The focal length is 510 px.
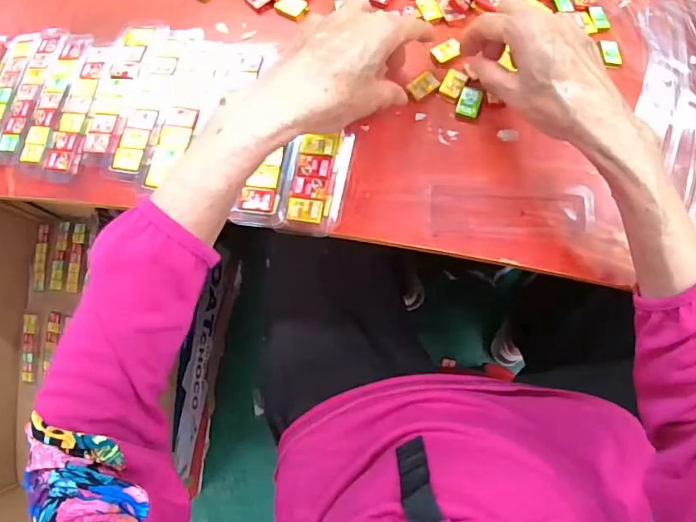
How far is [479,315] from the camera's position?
3.363 feet

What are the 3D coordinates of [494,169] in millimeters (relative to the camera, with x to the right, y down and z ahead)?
(112, -74, 387)

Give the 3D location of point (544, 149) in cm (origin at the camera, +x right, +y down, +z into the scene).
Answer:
(15.5, -9.4, 38.7)

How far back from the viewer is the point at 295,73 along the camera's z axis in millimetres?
278

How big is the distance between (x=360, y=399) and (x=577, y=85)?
0.322 meters

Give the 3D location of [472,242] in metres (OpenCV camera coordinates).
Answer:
(0.093, -0.015, 0.378)

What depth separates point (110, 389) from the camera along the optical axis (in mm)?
251

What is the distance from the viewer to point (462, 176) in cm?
38.7

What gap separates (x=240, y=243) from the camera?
99.6cm

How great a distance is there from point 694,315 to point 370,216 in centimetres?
23.7

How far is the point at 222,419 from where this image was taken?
38.66 inches

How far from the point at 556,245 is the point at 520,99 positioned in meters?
0.130

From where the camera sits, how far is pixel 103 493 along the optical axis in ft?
0.739

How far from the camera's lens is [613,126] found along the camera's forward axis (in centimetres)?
26.5

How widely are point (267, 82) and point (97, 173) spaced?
0.207 m

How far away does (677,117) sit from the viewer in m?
0.371

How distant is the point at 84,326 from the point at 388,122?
26.1 cm
